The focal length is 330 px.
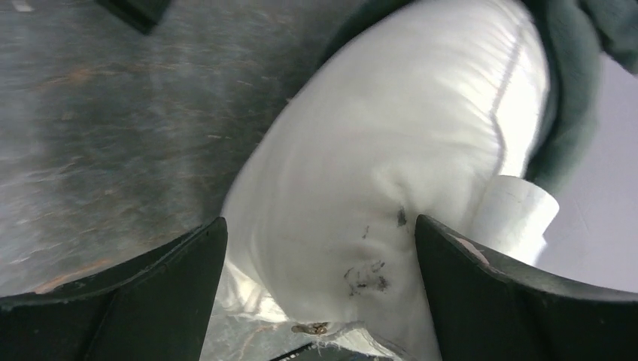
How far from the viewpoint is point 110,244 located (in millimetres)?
302

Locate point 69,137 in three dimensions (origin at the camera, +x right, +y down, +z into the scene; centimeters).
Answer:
(-21.9, -3.8, 27.7)

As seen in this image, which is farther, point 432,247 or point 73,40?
point 73,40

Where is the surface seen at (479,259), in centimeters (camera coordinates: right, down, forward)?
(4.4, 2.2, 9.2)

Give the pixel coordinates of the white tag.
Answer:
[519,214]

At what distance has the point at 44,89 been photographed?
264 millimetres

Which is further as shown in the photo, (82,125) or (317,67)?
(317,67)

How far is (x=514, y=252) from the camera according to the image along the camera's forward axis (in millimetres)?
137

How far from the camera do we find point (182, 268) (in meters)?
0.100

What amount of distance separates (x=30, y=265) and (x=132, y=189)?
96 mm

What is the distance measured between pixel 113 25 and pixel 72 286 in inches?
11.94

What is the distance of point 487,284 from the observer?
0.270 feet

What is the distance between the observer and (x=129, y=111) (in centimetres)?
30.7

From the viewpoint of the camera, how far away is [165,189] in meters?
0.333

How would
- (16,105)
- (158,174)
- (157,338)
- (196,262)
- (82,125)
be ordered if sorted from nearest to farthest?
(157,338), (196,262), (16,105), (82,125), (158,174)

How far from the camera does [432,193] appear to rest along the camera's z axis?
14.8cm

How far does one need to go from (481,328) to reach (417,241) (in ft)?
0.192

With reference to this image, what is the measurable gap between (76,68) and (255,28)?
19.8 centimetres
